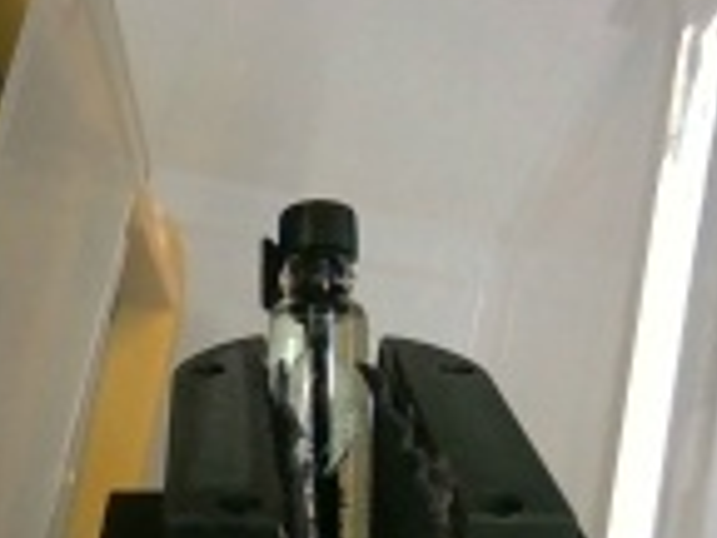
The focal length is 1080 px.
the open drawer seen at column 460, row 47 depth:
5.6 in
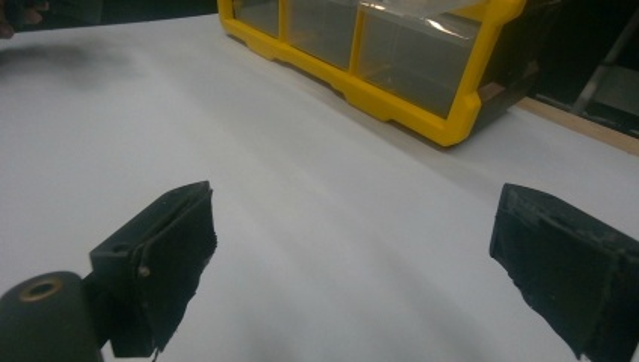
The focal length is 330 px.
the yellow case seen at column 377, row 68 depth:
12.6 in
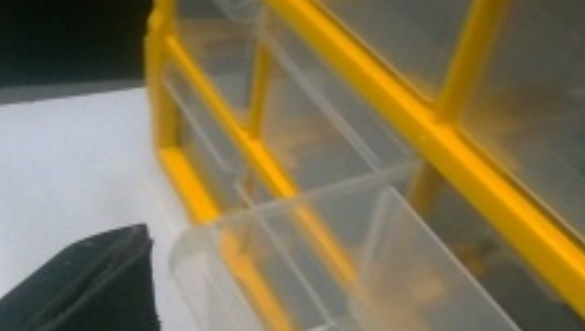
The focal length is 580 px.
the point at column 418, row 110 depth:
8.1 in
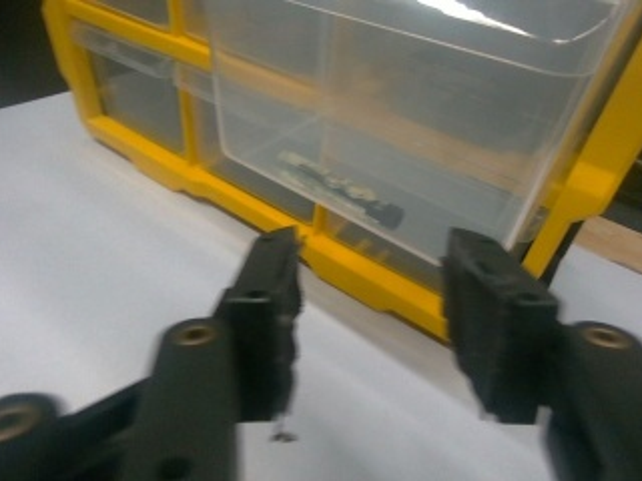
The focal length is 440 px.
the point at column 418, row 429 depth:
8.5 in
